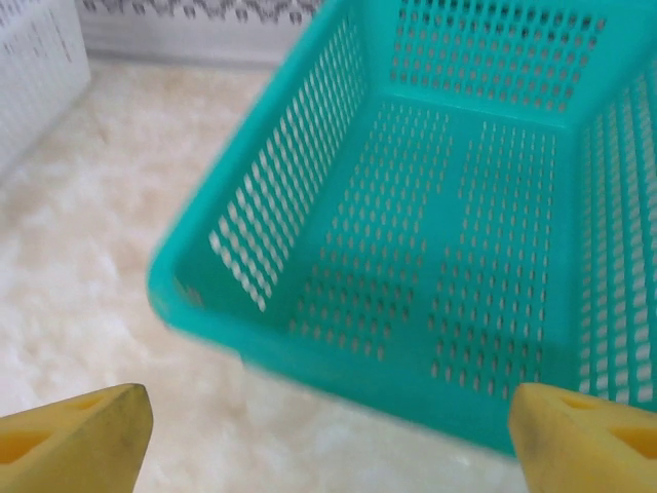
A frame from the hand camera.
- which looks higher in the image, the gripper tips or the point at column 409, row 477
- The gripper tips.
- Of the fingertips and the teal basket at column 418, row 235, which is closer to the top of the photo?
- The teal basket at column 418, row 235.
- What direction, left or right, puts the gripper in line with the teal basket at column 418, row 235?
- Right.
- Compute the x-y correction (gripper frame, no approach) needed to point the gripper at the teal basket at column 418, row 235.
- Right: 7.0 cm, down: 5.3 cm.
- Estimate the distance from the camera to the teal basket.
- 31.3 cm.
